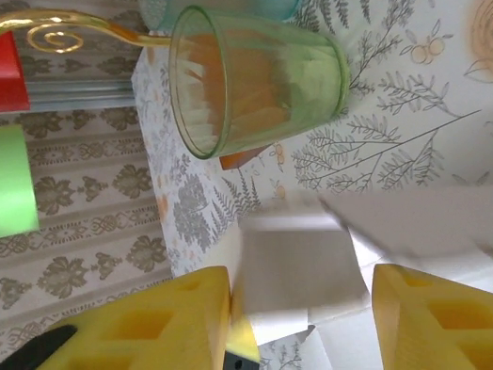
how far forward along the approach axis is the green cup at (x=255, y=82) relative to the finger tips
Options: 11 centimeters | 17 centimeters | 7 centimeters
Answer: 11 centimeters
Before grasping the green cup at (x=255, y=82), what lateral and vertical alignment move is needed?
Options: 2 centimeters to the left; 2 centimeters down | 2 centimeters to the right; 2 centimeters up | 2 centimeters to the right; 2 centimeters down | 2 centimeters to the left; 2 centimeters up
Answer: 2 centimeters to the left; 2 centimeters up
